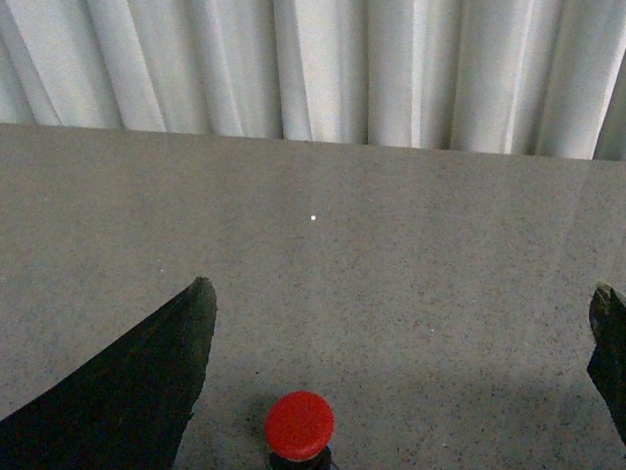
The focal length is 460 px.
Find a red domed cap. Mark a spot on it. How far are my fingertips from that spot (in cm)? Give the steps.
Where the fingertips would meet: pixel (397, 296), depth ≈ 10.2 cm
Red domed cap: pixel (297, 423), depth ≈ 25.2 cm
Ahead = object depth − fingertip depth = 25.2 − 10.2 = 15.0 cm
Right of the fingertips ≈ -4.1 cm
Down from the fingertips ≈ 10.1 cm
Distance = √(ahead² + right² + down²) = √(15.0² + (-4.1)² + 10.1²) = 18.5 cm
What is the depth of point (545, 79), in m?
0.657
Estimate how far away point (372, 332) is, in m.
0.401
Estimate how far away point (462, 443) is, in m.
0.312
